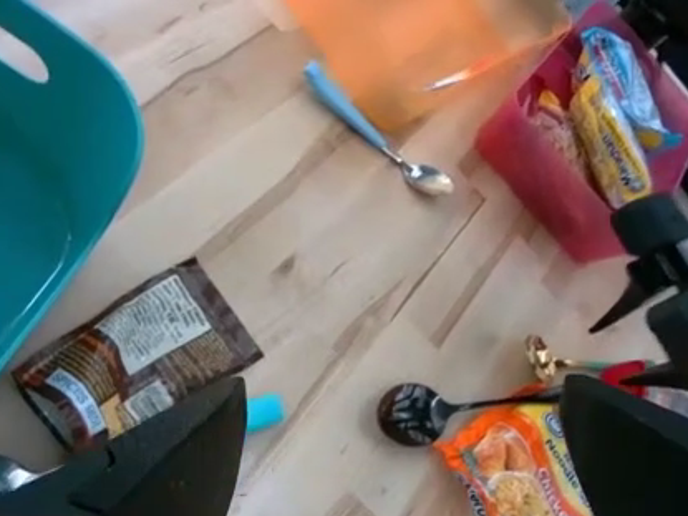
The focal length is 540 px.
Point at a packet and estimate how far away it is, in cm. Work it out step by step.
Position in the image: (166, 340)
Edge pixels: (44, 417), (227, 304)
Apparent size = sqrt((227 - 44)^2 + (417 - 304)^2) = 215 px
Actual size: about 12.2 cm
Distance from the camera = focal length * actual size / apparent size = 540 * 12.2 / 215 = 30.6 cm
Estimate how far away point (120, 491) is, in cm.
6.2
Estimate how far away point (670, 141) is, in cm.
51.6
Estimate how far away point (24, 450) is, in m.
0.272
